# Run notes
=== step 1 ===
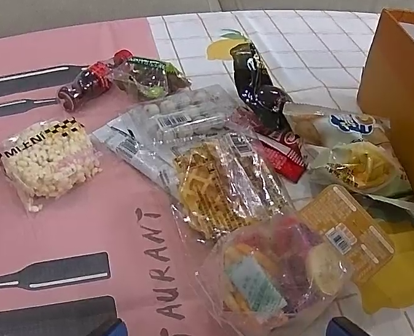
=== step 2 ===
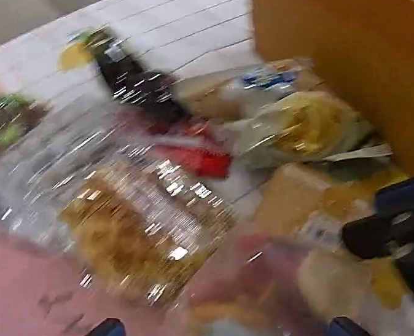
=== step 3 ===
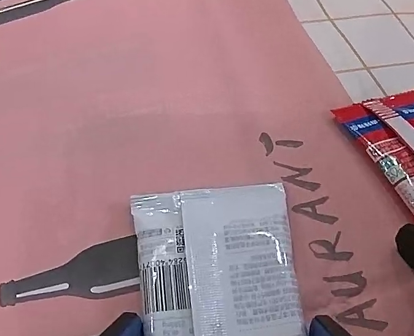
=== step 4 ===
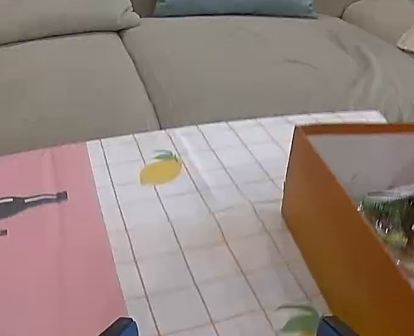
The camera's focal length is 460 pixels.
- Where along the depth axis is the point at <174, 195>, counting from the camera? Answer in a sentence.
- The point at <174, 195> sits 54.5 cm from the camera.
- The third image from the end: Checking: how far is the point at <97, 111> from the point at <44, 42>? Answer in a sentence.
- From the point at <97, 111> to the point at <44, 42> it is 20.5 cm.
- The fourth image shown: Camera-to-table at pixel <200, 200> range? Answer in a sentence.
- From the lens, the table at pixel <200, 200> is about 54.0 cm away.
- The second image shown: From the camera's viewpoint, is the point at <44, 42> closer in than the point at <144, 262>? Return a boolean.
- False
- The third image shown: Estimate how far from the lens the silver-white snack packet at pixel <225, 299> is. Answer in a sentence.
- Seen from the camera, the silver-white snack packet at pixel <225, 299> lies at a depth of 14.9 cm.
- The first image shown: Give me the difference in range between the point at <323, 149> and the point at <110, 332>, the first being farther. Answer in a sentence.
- Along the optical axis, the point at <323, 149> lies beyond the point at <110, 332> by 25.4 cm.
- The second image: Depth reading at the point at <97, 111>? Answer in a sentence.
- The camera is separated from the point at <97, 111> by 30.8 cm.
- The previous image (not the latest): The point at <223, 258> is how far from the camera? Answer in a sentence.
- From where the picture was taken, the point at <223, 258> is about 15.7 cm away.
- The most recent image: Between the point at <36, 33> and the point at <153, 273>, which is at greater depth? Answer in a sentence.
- In terms of distance to the camera, between the point at <36, 33> and the point at <153, 273> the larger belongs to the point at <36, 33>.
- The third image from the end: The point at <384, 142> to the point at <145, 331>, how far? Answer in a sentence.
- The point at <384, 142> and the point at <145, 331> sit about 19.7 cm from each other.
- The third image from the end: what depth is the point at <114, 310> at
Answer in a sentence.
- Looking through the camera, the point at <114, 310> is about 23.3 cm away.
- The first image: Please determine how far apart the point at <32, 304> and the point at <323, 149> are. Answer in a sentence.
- The straight-line distance between the point at <32, 304> and the point at <323, 149> is 25.7 cm.
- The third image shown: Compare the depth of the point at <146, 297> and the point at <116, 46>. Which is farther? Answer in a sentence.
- In terms of distance to the camera, between the point at <146, 297> and the point at <116, 46> the larger belongs to the point at <116, 46>.
